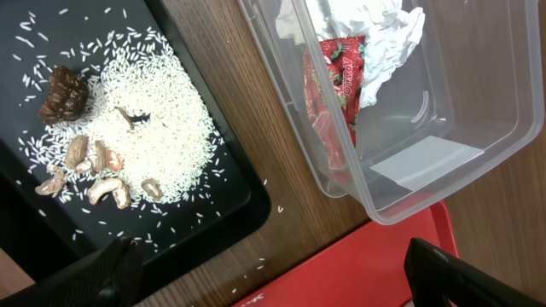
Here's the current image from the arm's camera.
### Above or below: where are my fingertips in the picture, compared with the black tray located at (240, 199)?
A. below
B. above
A. below

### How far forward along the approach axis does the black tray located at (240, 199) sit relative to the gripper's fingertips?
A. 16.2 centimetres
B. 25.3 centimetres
A. 16.2 centimetres

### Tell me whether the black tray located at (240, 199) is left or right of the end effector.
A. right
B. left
B. left

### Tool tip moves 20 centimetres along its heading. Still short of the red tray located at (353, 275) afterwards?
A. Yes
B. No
B. No

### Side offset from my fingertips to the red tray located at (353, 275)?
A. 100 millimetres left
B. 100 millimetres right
B. 100 millimetres right

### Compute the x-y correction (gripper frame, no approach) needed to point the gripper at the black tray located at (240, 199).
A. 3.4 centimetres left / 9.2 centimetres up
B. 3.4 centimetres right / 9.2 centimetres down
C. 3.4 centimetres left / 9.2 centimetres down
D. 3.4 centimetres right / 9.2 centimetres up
C. 3.4 centimetres left / 9.2 centimetres down

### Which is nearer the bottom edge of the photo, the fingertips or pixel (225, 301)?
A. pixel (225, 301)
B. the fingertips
A. pixel (225, 301)

